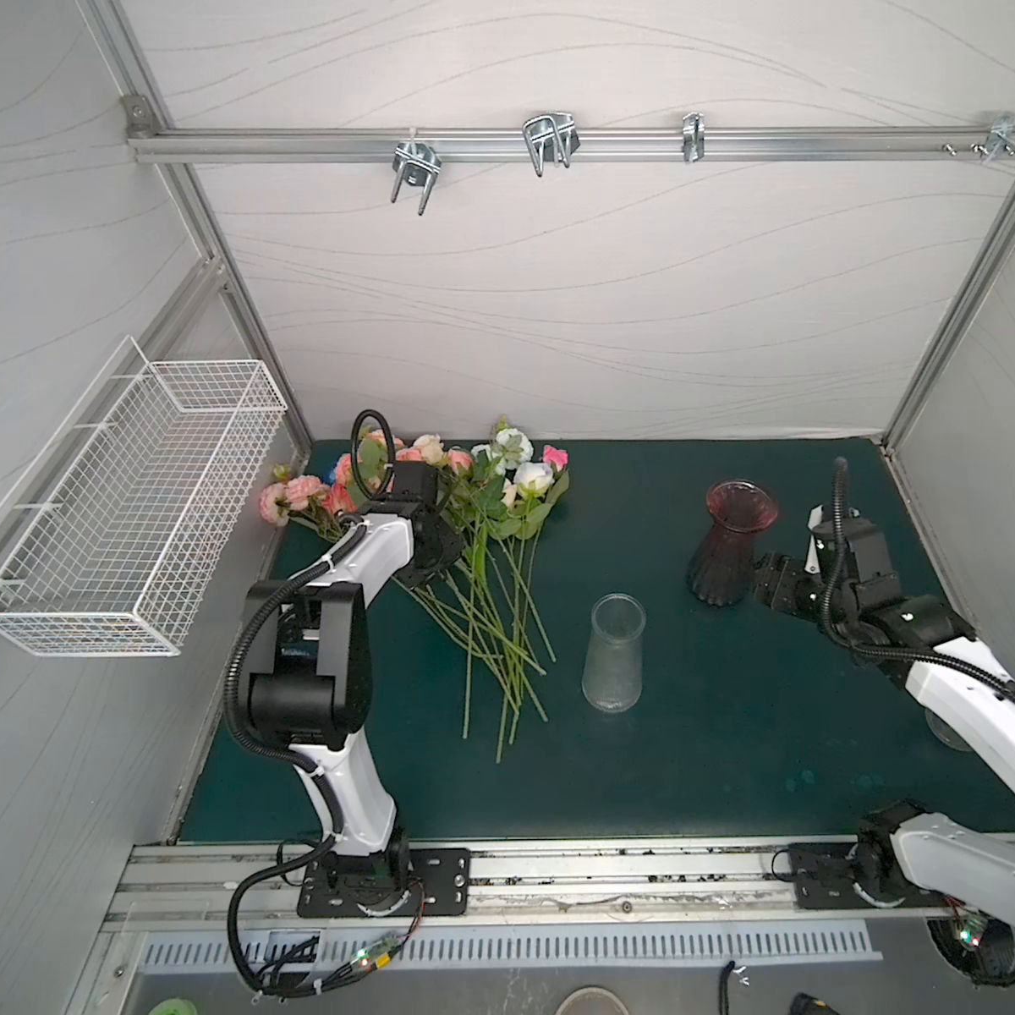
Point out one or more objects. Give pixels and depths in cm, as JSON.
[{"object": "red ribbed glass vase", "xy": [723, 578], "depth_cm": 95.0}, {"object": "aluminium base rail", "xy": [571, 879], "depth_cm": 76.4}]
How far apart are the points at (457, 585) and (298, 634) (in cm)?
43.2
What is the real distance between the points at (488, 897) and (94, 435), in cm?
70.1
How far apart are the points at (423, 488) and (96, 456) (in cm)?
35.6
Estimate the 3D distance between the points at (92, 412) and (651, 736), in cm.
80.7
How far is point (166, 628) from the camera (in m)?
0.59
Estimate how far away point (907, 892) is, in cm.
69.2
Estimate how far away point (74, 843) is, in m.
0.68
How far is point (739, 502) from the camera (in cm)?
90.7
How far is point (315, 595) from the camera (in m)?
0.54
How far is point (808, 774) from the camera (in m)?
0.84
